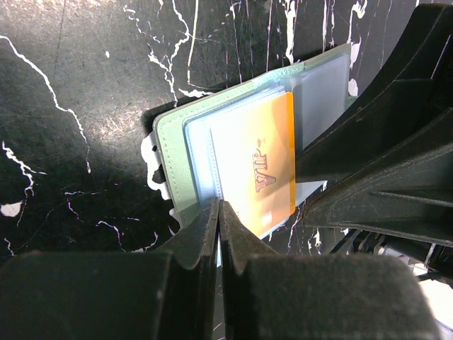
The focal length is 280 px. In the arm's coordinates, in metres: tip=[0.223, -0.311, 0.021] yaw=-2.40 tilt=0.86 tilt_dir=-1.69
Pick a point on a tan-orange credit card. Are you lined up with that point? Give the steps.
Tan-orange credit card: at (252, 141)
Going straight down, the gripper lands at: (208, 200)
Gap right in the image ≈ 0.020 m
Gap up in the image ≈ 0.033 m
Image right, in the arm's axes = (cos(yaw), sin(yaw)) = (cos(-2.40), sin(-2.40)) = (-0.737, -0.675)
Image up, in the arm's axes = (-sin(yaw), cos(yaw)) = (0.675, -0.737)
Move = gap right × image right + gap up × image up = 0.020 × (-0.737, -0.675) + 0.033 × (0.675, -0.737) = (0.008, -0.038) m
Goal = tip + move = (0.223, -0.311) + (0.008, -0.038) = (0.231, -0.349) m
Distance to move = √(0.008² + (-0.038)²) = 0.039 m
Lined up (within 0.02 m)? 0.039 ≥ 0.02, so no
